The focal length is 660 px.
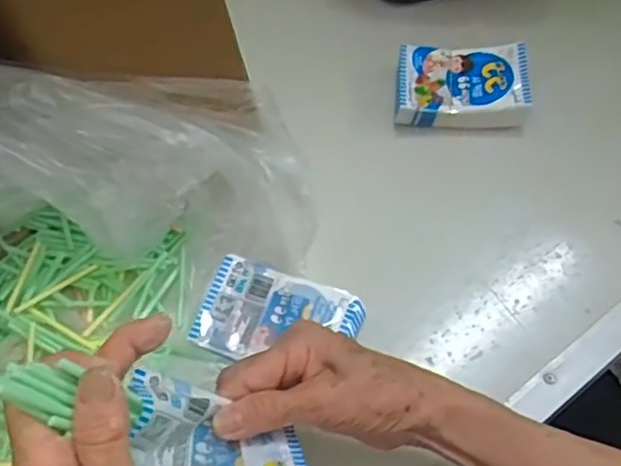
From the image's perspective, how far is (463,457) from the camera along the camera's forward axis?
1.159 feet

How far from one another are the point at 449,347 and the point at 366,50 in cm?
34.5

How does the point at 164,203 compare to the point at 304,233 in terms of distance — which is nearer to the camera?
the point at 164,203

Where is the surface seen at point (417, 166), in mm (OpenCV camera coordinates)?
(94, -58, 572)

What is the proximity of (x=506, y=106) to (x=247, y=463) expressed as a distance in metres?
0.336

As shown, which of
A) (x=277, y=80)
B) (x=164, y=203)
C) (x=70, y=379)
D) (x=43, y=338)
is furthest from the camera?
(x=277, y=80)

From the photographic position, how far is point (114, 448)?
0.887 feet

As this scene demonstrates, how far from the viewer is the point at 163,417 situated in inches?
12.05

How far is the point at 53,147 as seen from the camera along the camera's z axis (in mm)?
420

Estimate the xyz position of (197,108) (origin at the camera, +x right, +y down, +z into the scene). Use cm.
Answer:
(-7.8, -8.7, 46.0)

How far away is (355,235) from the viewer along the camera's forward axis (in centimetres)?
64.4

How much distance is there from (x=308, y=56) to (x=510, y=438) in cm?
48.1

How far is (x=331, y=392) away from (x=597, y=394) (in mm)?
518

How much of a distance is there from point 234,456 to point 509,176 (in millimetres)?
329

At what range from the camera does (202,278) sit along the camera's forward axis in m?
0.484

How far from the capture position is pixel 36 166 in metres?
0.415

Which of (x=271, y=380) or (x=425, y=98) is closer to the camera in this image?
(x=271, y=380)

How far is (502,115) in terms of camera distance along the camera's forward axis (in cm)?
51.4

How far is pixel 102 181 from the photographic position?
438mm

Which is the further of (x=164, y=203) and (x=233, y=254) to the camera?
(x=233, y=254)

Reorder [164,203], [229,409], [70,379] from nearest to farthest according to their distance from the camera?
[70,379] → [229,409] → [164,203]

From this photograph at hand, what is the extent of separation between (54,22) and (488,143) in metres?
0.330

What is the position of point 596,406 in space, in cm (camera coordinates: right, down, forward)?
(32.7, 19.9, 73.5)
